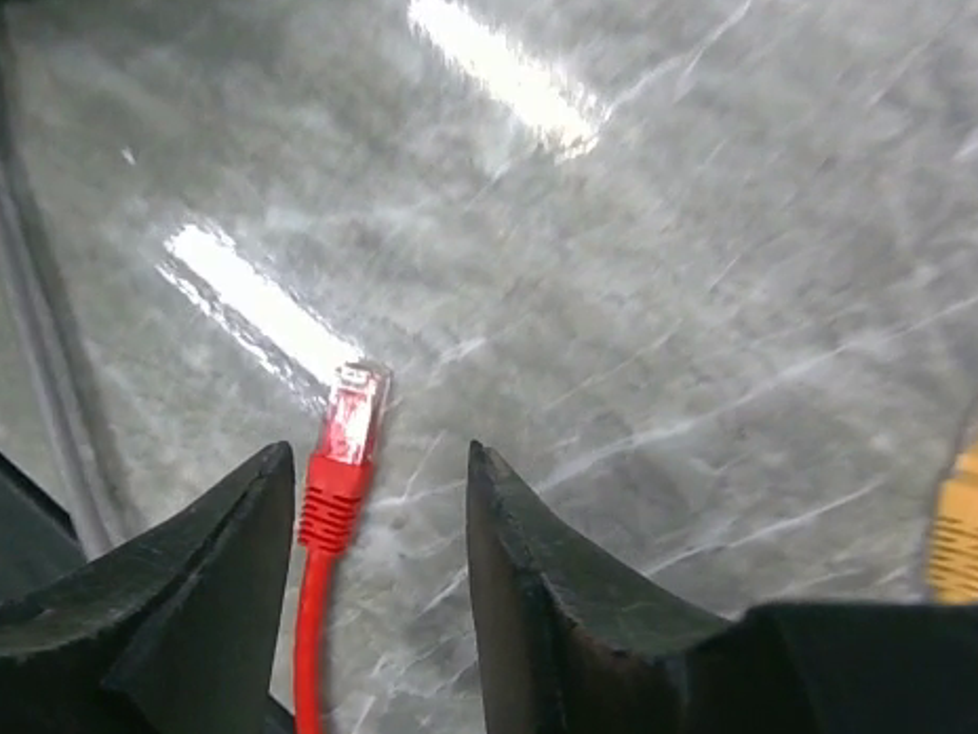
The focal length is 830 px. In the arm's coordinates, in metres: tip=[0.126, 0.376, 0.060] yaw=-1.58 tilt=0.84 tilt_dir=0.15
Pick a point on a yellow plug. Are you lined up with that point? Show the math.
Yellow plug: pixel (976, 522)
Going straight down, the gripper lands at: (420, 433)
Error right in the picture ≈ 0.115 m
Error up in the picture ≈ -0.014 m
Picture right, in the arm's axes = (cos(yaw), sin(yaw)) = (cos(-1.58), sin(-1.58)) = (-0.009, -1.000)
Picture up, in the arm's axes = (-sin(yaw), cos(yaw)) = (1.000, -0.009)
Move = error right × picture right + error up × picture up = 0.115 × (-0.009, -1.000) + (-0.014) × (1.000, -0.009) = (-0.015, -0.115) m
Goal = tip + move = (0.126, 0.376) + (-0.015, -0.115) = (0.111, 0.261) m
Distance to move = √((-0.015)² + (-0.115)²) = 0.116 m
Lined up (within 0.02 m)? 0.116 ≥ 0.02, so no
